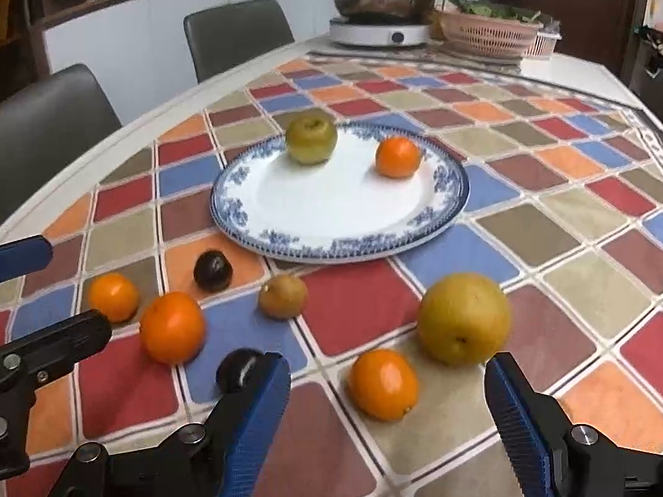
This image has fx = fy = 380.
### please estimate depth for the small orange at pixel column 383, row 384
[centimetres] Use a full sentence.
Relative to the camera, the small orange at pixel column 383, row 384 sits at a depth of 16.0 centimetres.

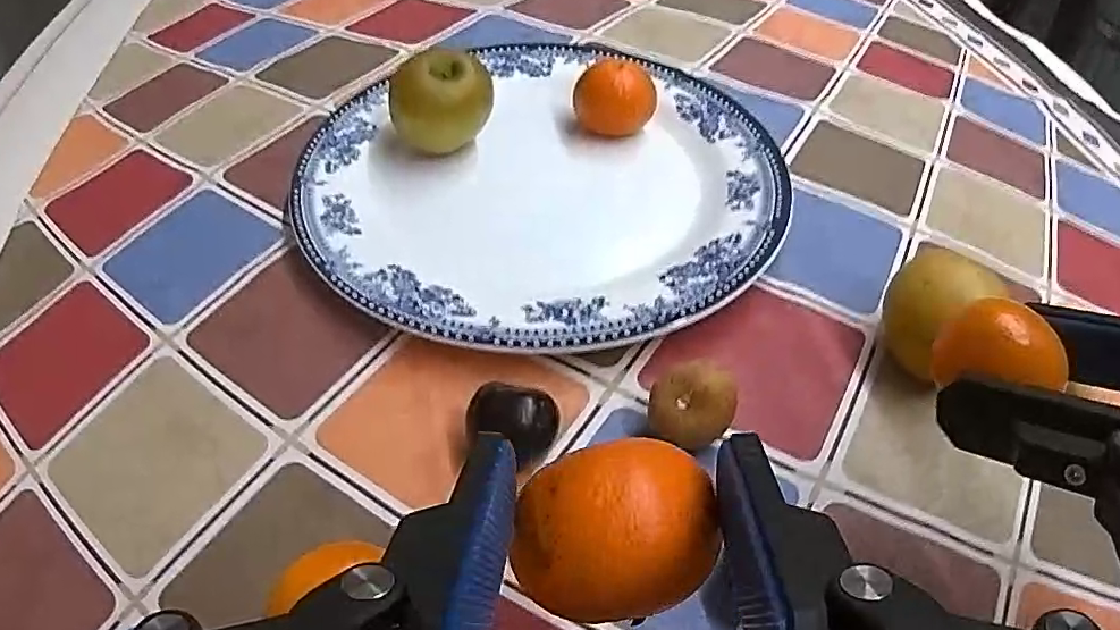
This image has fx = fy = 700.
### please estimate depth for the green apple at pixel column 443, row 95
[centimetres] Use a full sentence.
Relative to the camera, the green apple at pixel column 443, row 95 sits at a depth of 28.4 centimetres.

